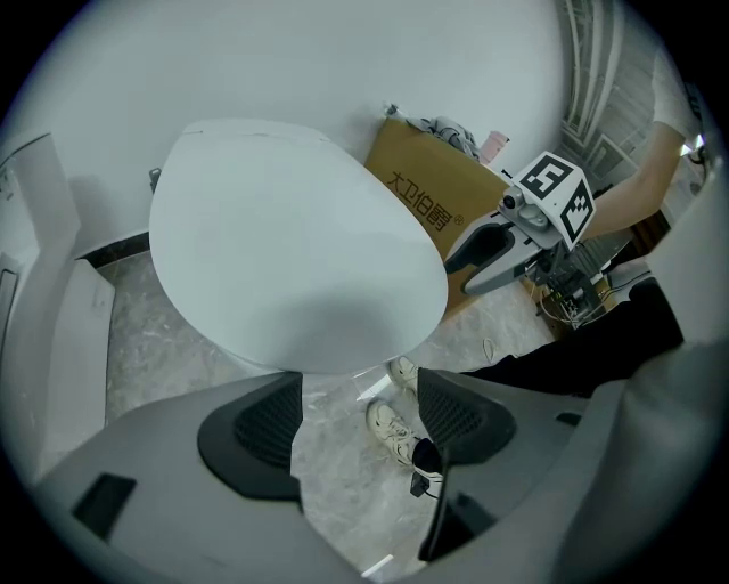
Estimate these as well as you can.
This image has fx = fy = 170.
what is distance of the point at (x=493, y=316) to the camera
46.7 inches.
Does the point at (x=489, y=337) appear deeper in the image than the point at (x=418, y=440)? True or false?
True.
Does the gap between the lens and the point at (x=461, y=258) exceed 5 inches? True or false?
True.
